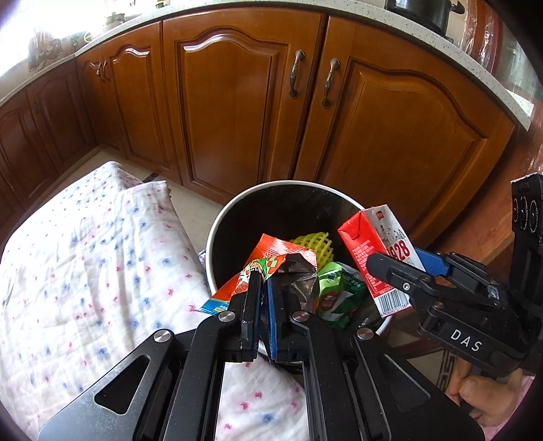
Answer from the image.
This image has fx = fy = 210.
pixel x=109, y=129 depth (from camera): 82.4 cm.
pixel x=400, y=269/pixel x=213, y=116 closer to camera: Pixel x=400, y=269.
measured depth of pixel x=293, y=110: 40.2 cm.
shallower of pixel x=319, y=162 and pixel x=165, y=173: Pixel x=319, y=162.
